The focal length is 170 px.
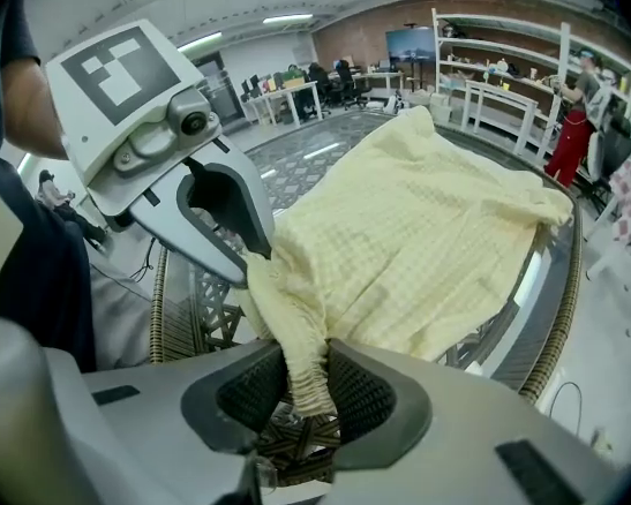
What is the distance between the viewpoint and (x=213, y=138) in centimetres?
11.0

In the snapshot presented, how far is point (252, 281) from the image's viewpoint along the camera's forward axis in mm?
124

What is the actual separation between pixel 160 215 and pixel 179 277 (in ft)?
0.468

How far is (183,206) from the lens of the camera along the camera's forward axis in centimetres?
9.7

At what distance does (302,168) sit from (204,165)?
22.6 centimetres

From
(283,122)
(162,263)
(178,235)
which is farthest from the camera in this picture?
(283,122)

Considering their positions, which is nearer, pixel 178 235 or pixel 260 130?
pixel 178 235

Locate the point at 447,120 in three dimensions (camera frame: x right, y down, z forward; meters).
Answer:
(2.142, -2.140, 2.063)

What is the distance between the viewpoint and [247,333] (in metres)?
0.141

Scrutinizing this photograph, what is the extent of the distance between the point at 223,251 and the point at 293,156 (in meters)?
0.314

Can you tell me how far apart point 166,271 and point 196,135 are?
0.194m

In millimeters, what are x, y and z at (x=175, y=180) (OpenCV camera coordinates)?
(-93, -49, 93)

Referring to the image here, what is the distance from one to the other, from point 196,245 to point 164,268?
0.165 metres

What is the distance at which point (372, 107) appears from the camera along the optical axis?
7.483 ft

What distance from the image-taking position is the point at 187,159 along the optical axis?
0.101m

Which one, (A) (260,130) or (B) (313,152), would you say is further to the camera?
(A) (260,130)

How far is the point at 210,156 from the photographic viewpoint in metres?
0.109

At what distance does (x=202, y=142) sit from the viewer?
0.102 meters

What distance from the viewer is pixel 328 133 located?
40.3 cm

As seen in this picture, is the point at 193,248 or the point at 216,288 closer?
the point at 193,248

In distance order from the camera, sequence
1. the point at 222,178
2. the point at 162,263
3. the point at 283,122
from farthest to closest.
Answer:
the point at 283,122, the point at 162,263, the point at 222,178

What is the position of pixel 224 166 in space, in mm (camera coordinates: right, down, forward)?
(-69, -67, 117)

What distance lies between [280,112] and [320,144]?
4416 mm
